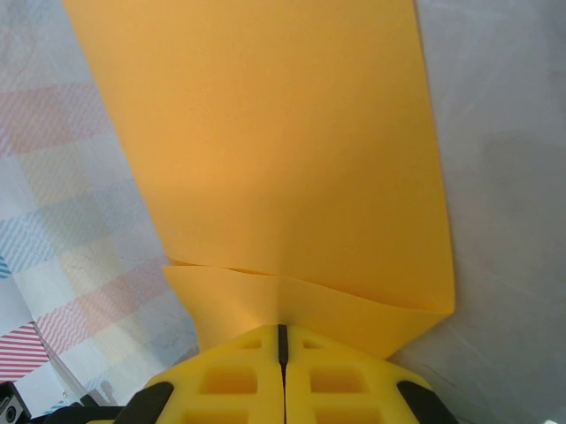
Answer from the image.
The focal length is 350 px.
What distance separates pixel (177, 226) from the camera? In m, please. 0.111 m.
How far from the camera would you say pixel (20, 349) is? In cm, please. 53.8 cm.
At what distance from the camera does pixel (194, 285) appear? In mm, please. 117 mm.
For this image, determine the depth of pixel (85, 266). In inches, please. 8.2 in.
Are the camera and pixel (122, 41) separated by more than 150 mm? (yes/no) No.
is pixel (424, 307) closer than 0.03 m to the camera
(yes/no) No.
